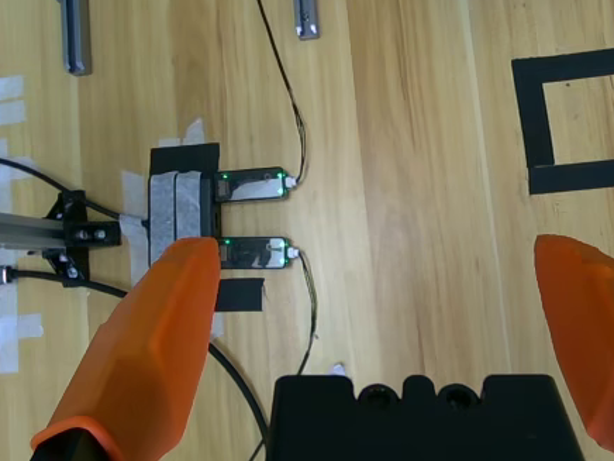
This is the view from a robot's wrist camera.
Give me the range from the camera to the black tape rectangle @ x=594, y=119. 38.1 cm
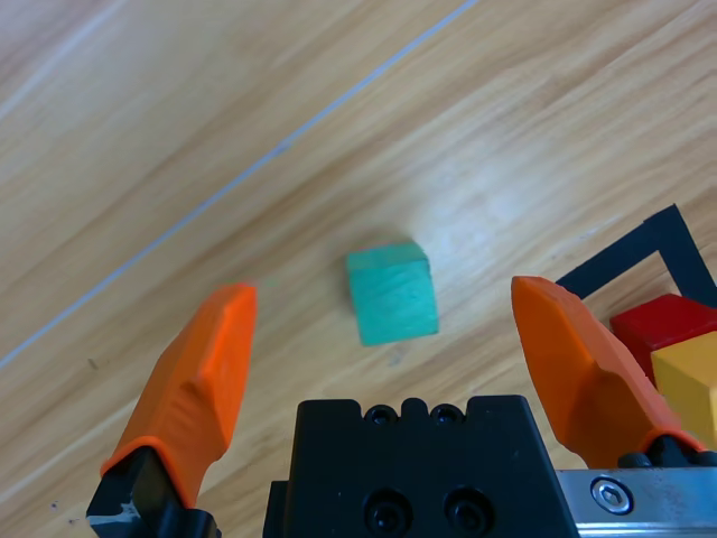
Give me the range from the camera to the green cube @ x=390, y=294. 21.6 cm
